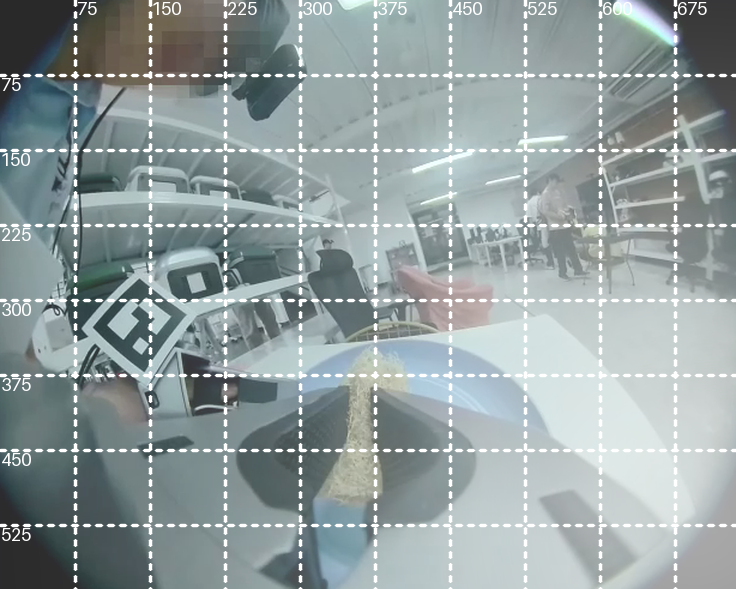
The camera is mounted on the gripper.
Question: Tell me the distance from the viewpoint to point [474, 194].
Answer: 4.6m

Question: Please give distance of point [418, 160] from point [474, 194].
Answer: 2.4m

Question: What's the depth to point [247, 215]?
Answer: 0.9m

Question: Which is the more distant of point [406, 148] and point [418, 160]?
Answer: Point [418, 160]

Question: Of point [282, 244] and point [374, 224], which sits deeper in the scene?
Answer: Point [374, 224]

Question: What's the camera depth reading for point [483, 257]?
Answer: 4.8m

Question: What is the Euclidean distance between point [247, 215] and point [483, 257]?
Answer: 5.7m

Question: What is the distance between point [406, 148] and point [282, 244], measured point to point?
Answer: 3.0m

